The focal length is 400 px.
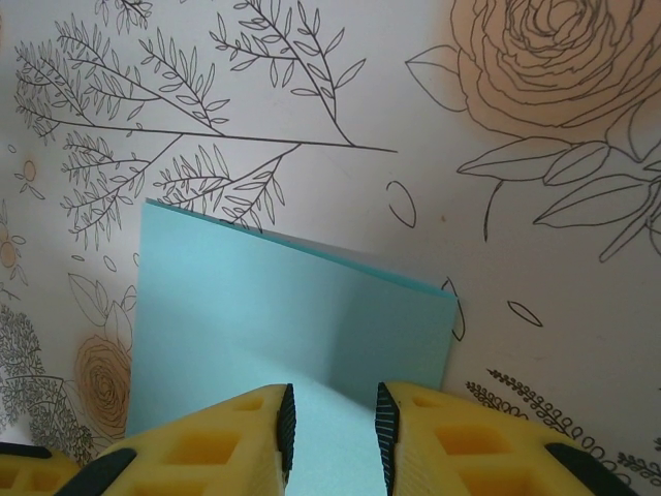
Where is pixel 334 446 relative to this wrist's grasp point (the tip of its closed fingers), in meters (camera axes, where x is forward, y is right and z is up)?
(0.009, -0.001, -0.015)

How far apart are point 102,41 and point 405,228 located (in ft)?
0.377

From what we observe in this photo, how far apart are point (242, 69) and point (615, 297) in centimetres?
9.6

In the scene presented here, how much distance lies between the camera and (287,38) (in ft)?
0.312

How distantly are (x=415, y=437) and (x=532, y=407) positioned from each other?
2.9 cm

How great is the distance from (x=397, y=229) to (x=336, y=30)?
4.6cm

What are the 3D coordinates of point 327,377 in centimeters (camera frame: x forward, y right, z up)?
(10.0, -0.1, -3.2)

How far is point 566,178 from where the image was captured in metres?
0.072

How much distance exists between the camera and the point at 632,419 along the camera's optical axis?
0.233 feet

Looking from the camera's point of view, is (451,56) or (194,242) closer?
(451,56)

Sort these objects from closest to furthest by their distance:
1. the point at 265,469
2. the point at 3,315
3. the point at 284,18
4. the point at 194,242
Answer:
1. the point at 265,469
2. the point at 284,18
3. the point at 194,242
4. the point at 3,315

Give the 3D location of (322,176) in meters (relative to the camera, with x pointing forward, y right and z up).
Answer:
(0.095, -0.003, 0.017)

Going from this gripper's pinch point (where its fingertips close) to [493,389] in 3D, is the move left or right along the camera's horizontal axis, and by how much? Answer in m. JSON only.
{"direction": "right", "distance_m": 0.031}

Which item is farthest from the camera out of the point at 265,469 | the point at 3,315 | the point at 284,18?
the point at 3,315

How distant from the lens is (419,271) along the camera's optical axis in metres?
0.086

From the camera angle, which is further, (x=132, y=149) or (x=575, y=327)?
(x=132, y=149)

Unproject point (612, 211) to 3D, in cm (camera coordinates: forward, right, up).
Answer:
(6.9, 4.8, 0.6)

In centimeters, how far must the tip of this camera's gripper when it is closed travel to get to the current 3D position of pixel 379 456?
1.7

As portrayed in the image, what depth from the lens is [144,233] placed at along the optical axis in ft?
0.418

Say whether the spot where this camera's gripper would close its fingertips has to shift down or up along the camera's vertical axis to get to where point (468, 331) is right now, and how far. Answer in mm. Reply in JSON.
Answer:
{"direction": "up", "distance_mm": 18}

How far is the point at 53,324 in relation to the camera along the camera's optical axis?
160 mm

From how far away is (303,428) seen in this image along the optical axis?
10.6 cm

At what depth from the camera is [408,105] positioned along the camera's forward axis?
84 mm

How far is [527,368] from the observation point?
3.09 inches

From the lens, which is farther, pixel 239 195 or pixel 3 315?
pixel 3 315

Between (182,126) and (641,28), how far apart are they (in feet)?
0.346

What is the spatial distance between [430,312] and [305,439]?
5.0 centimetres
